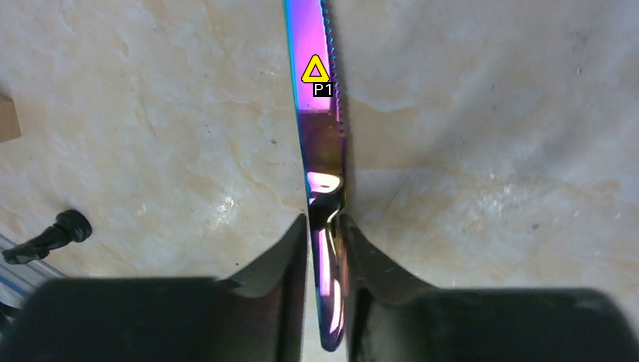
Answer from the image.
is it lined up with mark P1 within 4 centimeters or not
No.

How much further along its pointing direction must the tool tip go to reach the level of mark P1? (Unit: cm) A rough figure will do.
3 centimeters.

